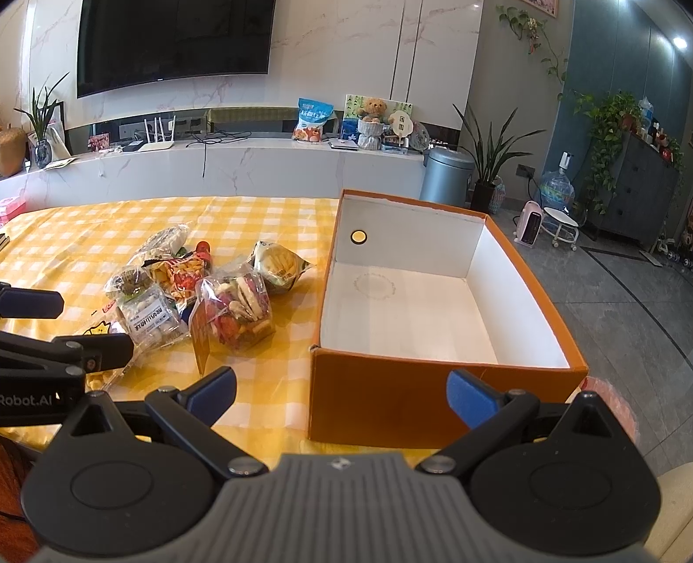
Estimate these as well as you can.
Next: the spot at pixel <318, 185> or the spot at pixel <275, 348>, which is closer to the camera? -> The spot at pixel <275, 348>.
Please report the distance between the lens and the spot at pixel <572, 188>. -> Around 6.0 ft.
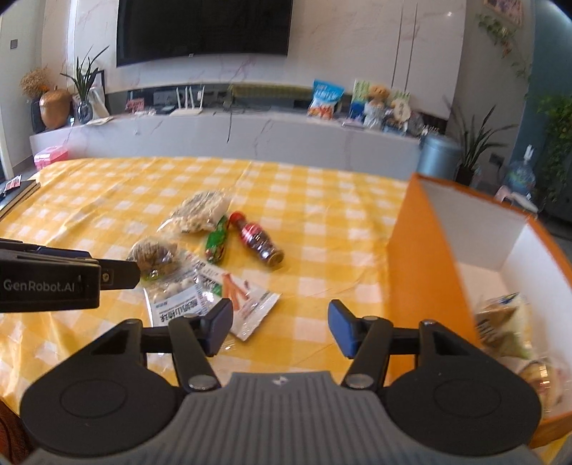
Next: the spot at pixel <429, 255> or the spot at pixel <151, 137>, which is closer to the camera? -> The spot at pixel <429, 255>.
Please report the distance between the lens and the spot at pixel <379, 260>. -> Around 1.1 ft.
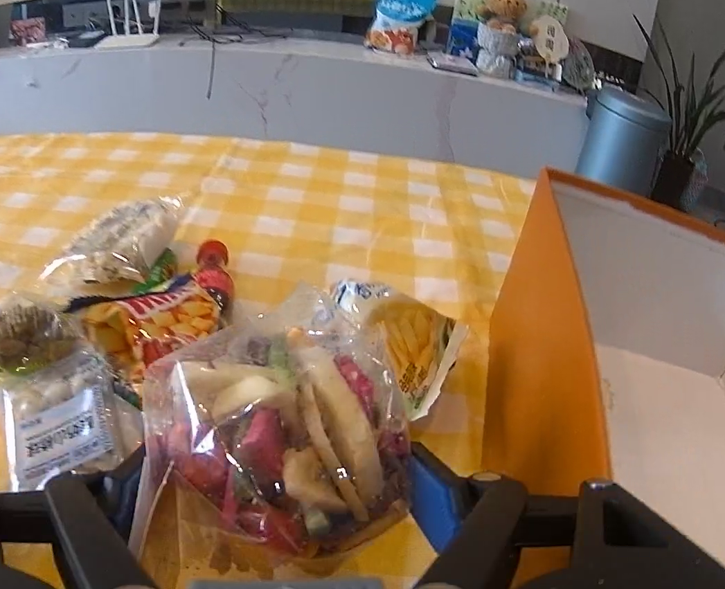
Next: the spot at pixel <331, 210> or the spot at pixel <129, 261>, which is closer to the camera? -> The spot at pixel <129, 261>.
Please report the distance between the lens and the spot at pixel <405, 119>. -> Around 4.9 ft.
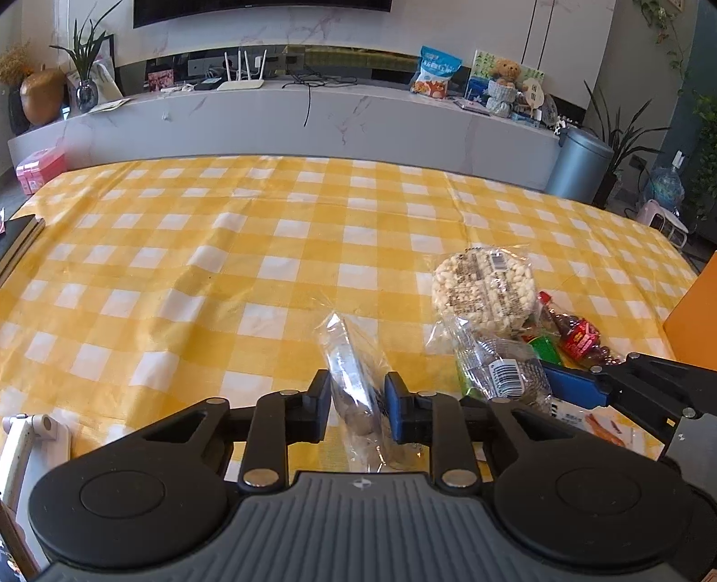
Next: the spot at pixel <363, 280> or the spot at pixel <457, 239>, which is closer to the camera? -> The spot at pixel <363, 280>.
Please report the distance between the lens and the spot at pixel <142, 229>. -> Around 0.9 ft.
